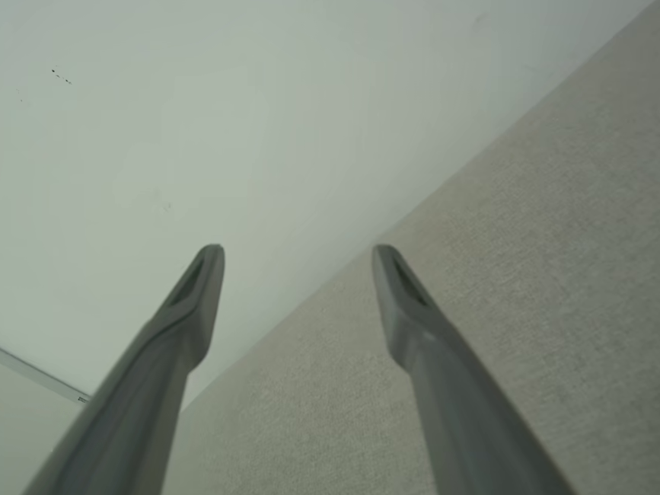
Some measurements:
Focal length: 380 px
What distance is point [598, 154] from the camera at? 27.9cm
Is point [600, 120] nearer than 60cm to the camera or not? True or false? true
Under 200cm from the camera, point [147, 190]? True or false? true
